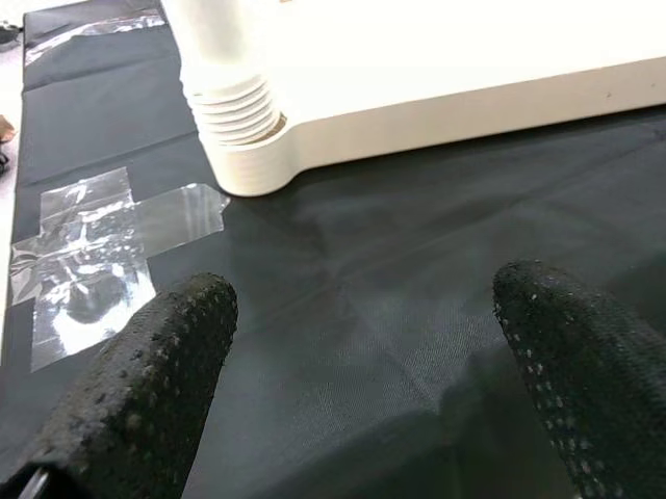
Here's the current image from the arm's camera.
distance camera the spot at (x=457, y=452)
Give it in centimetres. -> ~14.7 centimeters
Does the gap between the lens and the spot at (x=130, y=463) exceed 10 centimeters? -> no
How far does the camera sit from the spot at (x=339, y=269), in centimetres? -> ~20.7 centimeters
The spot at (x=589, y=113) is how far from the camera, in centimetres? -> ~26.8 centimeters
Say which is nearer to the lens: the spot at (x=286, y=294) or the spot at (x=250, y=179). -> the spot at (x=286, y=294)
